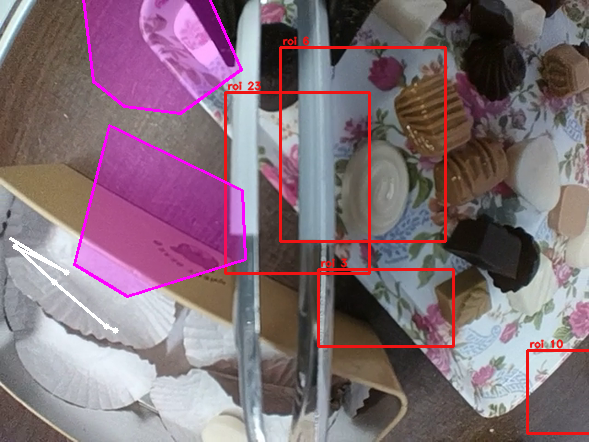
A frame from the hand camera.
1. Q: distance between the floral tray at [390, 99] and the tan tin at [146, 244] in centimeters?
roughly 11 centimetres
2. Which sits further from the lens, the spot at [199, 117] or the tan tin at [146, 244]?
the spot at [199, 117]
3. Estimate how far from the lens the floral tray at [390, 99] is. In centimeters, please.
roughly 12 centimetres
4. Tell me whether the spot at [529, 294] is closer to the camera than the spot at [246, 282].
no
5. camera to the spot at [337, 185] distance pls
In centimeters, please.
roughly 13 centimetres
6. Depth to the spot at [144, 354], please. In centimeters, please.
roughly 13 centimetres
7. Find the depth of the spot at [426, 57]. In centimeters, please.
roughly 11 centimetres
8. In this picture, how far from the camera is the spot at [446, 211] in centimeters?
roughly 12 centimetres
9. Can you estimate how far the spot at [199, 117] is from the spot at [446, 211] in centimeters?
roughly 11 centimetres
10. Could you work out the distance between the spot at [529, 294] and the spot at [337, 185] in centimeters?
roughly 11 centimetres
